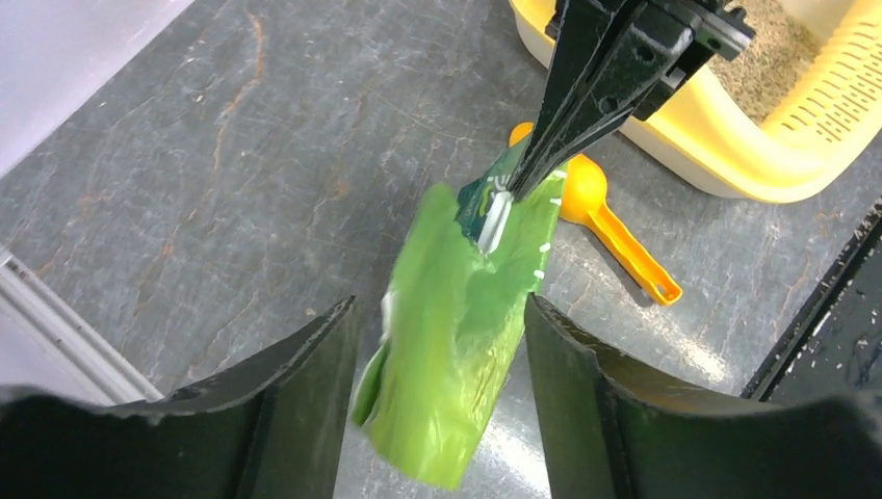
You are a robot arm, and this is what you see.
lateral offset of the green bag at pixel (430, 385) from the gripper fingers in millimeters? 7 left
By how much, and which way, is the litter box at pixel (770, 161) off to the side of the gripper in millimeters? 271 right
Distance from the end of the fingers to the scoop at pixel (586, 210), please. Measure in millimeters. Just the number. 324
